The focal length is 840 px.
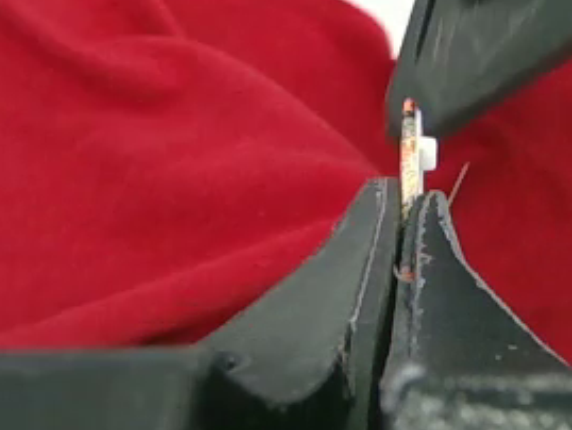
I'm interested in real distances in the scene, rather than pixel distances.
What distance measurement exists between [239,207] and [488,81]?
7.70 inches

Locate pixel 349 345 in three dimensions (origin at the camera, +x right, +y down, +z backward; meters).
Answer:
(0.006, 0.012, -0.081)

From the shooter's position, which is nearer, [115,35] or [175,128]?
[175,128]

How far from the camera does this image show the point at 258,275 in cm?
35.1

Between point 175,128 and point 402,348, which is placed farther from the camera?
point 175,128

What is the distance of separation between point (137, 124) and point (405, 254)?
0.308 meters

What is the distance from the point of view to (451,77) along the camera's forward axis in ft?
0.637

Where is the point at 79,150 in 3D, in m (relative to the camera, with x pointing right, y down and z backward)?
(-0.090, -0.030, -0.391)

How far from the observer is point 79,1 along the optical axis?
455 mm

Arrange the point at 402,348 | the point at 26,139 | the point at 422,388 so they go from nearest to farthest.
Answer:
the point at 422,388, the point at 402,348, the point at 26,139

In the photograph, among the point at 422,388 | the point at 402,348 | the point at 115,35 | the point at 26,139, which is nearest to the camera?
the point at 422,388

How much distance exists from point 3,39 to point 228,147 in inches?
5.19

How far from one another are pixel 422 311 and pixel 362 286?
10 millimetres

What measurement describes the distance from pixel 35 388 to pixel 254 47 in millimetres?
413

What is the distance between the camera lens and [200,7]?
45.7 cm

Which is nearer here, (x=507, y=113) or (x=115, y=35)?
(x=507, y=113)

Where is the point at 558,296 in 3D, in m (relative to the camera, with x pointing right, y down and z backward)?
(0.115, 0.035, -0.348)

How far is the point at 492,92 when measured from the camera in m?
0.193

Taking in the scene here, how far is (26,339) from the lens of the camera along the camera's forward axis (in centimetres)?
33.3

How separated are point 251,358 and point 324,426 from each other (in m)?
0.024

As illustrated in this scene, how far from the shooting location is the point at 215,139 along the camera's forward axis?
15.65 inches

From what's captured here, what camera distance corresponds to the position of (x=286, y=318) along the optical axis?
3.52 inches

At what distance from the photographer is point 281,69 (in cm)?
42.9
